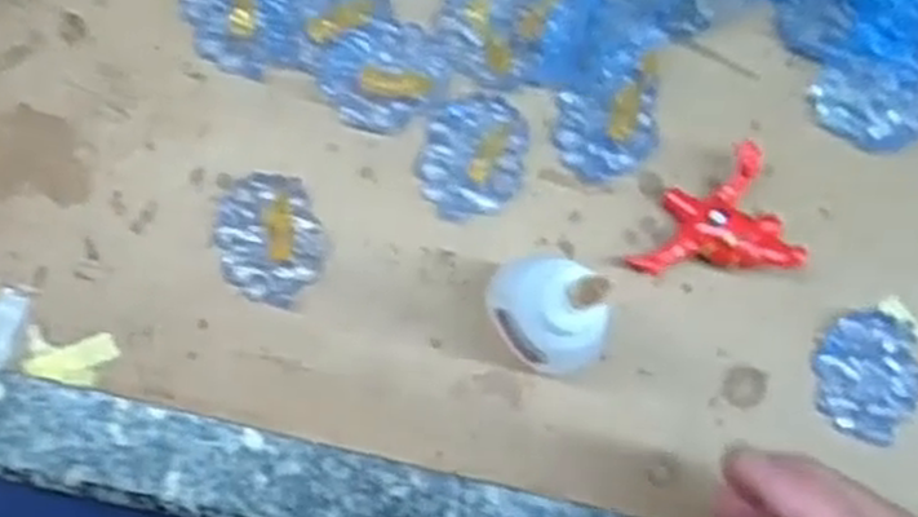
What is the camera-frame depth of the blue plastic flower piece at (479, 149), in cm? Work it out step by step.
Edges: (472, 95), (472, 217)
Physical span parallel to the image plane ≈ 3.7 cm
Span in pixels = 217 - 95 = 122 px
Focal length ≈ 1020 px
Distance from the camera = focal length * physical span / span in pixels = 1020 * 3.7 / 122 = 30.9 cm
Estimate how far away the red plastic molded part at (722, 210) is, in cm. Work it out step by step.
Edges: (624, 259), (807, 259)
Physical span parallel to the image plane ≈ 5.5 cm
Span in pixels = 807 - 624 = 183 px
Distance from the camera = focal length * physical span / span in pixels = 1020 * 5.5 / 183 = 30.7 cm
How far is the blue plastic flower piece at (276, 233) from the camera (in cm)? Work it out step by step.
Edges: (269, 175), (269, 305)
Physical span parallel to the image plane ≈ 3.9 cm
Span in pixels = 305 - 175 = 130 px
Distance from the camera = focal length * physical span / span in pixels = 1020 * 3.9 / 130 = 30.6 cm
